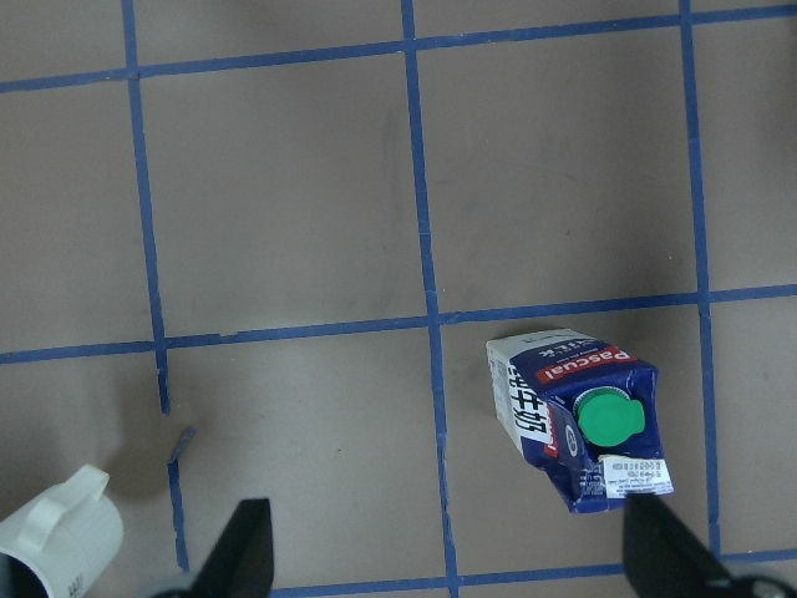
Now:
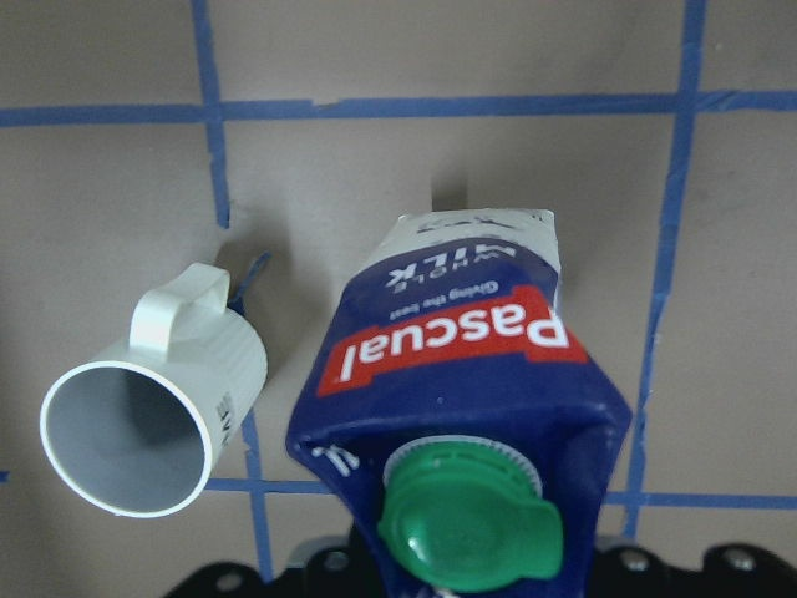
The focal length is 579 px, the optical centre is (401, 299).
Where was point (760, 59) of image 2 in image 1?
[468, 295]
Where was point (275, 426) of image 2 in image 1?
[201, 550]
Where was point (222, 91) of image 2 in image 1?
[166, 332]
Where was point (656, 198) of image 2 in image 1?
[427, 375]
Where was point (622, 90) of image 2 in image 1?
[396, 316]
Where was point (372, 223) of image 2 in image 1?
[260, 403]
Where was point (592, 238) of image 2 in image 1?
[394, 402]
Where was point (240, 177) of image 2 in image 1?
[177, 381]
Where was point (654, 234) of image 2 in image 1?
[430, 397]
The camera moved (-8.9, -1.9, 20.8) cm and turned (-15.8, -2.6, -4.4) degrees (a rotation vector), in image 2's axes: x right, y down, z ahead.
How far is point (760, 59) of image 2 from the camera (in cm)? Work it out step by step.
Same point in image 1: (468, 295)
Lens distortion: small
With the camera's turn undone = (468, 295) rotated by (15.8, 2.6, 4.4) degrees = (505, 137)
Parallax in x = 505 - 760 = -255 px
Pixels from centre = 505 - 401 = 104 px
Depth = (focal length * move right - pixels from centre * move ahead) / parallax = (579 * (-8.9) - 104 * 20.8) / (-255) = (-5153.1 - 2163.2) / (-255) = -7316.3 / (-255) = 28.7 cm
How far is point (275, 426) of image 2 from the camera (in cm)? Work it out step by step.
Same point in image 1: (201, 550)
Lens distortion: small
With the camera's turn undone = (201, 550) rotated by (15.8, 2.6, 4.4) degrees = (232, 361)
Parallax in y = 361 - 426 = -65 px
Pixels from centre = 361 - 299 = 62 px
Depth = (focal length * move down - pixels from centre * move ahead) / parallax = (579 * (-1.9) - 62 * 20.8) / (-65) = (-1100.1 - 1289.6) / (-65) = -2389.7 / (-65) = 36.8 cm
